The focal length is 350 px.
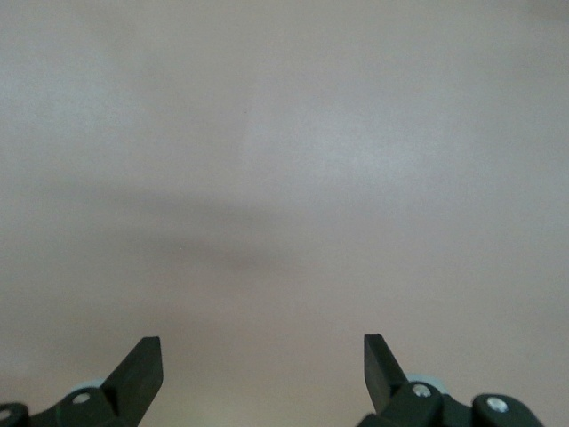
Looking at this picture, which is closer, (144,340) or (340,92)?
(144,340)

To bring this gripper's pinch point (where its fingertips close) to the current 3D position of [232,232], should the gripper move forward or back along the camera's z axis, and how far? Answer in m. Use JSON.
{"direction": "forward", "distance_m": 0.467}

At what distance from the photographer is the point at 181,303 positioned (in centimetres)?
65.0

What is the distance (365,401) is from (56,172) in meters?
0.725

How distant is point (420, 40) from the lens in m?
0.572

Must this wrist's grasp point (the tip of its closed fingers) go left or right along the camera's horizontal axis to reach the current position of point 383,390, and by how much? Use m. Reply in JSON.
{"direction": "right", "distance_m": 0.045}

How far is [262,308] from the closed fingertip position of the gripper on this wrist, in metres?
0.496

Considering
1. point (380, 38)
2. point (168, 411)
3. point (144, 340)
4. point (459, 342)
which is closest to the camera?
point (144, 340)

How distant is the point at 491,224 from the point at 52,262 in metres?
0.815

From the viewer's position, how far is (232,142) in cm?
60.9

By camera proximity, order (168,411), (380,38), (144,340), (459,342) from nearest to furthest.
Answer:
1. (144,340)
2. (380,38)
3. (459,342)
4. (168,411)

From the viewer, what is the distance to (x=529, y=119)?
579mm

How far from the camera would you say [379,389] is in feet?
0.412

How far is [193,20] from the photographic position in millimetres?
585

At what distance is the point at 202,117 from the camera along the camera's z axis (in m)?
0.606

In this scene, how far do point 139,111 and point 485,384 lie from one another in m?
0.814

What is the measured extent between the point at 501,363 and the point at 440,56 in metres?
0.566

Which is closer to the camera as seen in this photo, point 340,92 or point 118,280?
point 340,92

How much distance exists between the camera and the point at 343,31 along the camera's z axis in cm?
57.6

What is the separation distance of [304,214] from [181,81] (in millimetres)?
319

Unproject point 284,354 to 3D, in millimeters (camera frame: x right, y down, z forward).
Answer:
(-3, 265, 653)

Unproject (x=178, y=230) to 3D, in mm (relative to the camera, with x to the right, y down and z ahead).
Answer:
(-200, 29, 634)

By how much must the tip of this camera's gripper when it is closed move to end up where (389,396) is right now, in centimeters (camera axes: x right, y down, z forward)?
(4.6, 0.2, -4.8)

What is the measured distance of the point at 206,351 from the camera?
0.659 metres

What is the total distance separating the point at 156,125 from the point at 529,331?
2.542 ft

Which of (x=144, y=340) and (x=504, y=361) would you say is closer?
(x=144, y=340)

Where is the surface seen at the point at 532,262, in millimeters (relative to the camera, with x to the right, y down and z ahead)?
(441, 86, 610)
